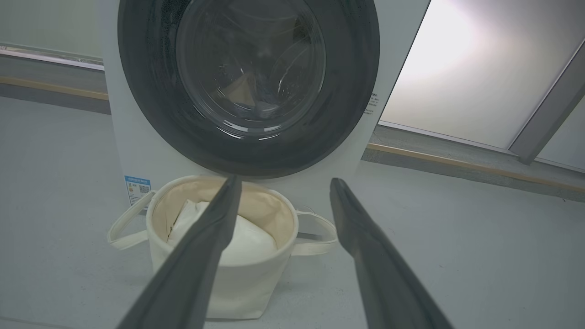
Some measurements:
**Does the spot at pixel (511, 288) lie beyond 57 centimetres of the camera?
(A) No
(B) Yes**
(B) Yes

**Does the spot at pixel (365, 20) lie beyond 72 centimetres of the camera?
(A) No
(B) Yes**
(A) No

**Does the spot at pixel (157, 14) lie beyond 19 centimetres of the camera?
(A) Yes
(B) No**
(A) Yes

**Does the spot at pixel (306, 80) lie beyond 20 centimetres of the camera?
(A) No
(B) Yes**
(B) Yes

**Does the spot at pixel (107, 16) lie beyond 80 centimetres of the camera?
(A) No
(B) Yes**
(A) No

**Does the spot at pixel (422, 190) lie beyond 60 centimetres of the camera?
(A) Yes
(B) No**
(A) Yes

